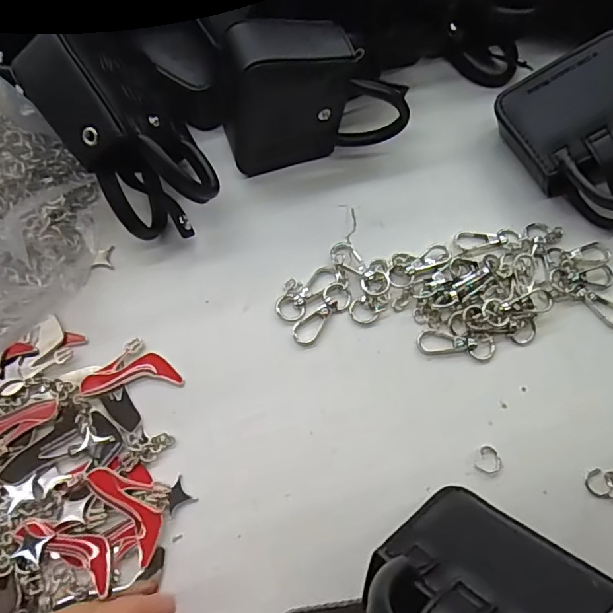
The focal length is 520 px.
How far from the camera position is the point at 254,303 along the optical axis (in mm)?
279

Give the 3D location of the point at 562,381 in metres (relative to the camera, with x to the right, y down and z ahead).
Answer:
(0.132, 0.039, 0.268)

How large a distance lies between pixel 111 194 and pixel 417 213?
0.168m

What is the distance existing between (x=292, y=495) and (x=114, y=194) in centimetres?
17.0

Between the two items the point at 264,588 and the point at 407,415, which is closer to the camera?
the point at 264,588

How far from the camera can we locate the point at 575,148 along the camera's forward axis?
284 millimetres

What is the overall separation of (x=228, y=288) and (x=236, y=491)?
104 mm

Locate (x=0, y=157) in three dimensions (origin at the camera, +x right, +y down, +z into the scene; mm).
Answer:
(-164, -80, 279)

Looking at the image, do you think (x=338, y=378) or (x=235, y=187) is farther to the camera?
(x=235, y=187)

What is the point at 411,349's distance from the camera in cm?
27.1

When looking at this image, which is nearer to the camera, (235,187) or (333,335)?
(333,335)

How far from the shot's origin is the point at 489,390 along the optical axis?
0.869 feet

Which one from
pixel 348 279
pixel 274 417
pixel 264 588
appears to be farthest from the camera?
pixel 348 279

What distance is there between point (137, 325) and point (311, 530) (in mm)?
132

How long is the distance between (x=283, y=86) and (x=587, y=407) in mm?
222

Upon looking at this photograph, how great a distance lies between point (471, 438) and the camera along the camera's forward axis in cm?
25.4

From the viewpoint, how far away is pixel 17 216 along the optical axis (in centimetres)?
27.3

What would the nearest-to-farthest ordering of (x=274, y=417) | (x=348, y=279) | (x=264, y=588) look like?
(x=264, y=588) < (x=274, y=417) < (x=348, y=279)

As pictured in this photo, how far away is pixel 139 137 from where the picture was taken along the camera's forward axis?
0.245m

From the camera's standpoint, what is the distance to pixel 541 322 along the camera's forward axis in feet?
0.914

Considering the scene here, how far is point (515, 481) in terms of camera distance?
24.8 centimetres

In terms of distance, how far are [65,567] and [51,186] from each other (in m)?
0.191

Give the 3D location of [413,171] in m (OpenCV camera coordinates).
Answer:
(0.066, -0.083, 0.319)
